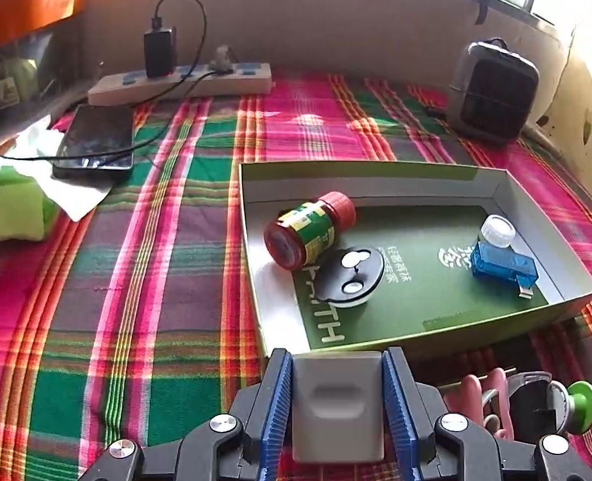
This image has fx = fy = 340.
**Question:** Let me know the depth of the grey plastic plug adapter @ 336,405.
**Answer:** 0.107 metres

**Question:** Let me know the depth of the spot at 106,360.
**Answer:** 0.157 metres

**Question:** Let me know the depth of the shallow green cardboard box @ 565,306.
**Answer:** 0.169 metres

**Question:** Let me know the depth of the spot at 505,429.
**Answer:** 0.122 metres

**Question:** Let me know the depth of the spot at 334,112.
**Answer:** 0.399 metres

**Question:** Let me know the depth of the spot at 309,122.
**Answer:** 0.369 metres

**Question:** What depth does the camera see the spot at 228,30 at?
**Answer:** 0.485 metres

